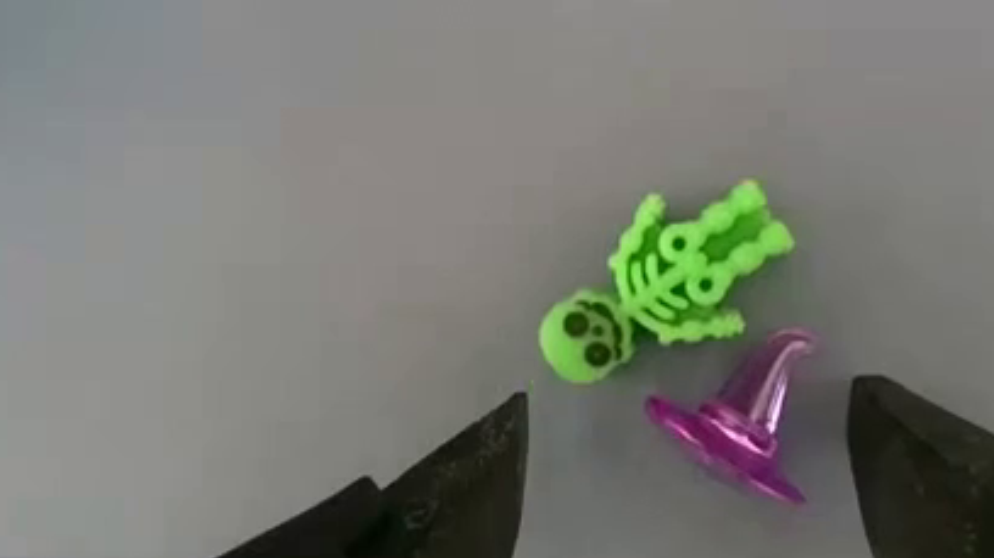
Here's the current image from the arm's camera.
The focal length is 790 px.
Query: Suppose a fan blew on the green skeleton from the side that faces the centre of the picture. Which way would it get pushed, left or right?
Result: Right.
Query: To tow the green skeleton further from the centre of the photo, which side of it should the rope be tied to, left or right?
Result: Right.
